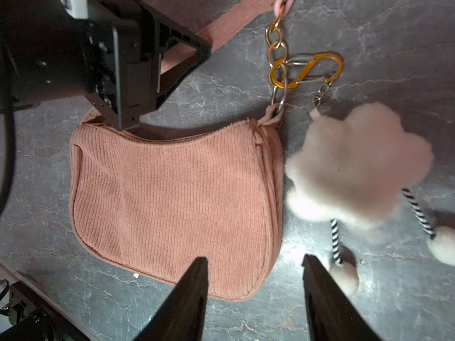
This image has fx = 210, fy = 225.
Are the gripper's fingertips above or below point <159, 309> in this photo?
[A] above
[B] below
[A]
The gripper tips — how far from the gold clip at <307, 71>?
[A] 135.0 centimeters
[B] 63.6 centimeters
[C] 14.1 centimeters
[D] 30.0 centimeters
[C]
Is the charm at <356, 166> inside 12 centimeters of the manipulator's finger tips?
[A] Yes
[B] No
[A]
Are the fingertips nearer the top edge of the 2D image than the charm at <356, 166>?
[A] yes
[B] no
[B]
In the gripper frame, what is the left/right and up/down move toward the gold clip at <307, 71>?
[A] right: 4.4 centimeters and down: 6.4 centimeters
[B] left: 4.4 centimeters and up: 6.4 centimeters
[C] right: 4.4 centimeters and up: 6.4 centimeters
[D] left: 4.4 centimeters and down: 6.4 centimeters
[C]
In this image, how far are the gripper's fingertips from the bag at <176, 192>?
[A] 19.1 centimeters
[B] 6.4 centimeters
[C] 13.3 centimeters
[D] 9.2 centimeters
[C]
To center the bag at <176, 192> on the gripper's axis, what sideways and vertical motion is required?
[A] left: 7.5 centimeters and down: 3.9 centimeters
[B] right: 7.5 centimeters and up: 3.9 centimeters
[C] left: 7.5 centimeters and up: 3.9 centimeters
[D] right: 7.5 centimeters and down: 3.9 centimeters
[A]
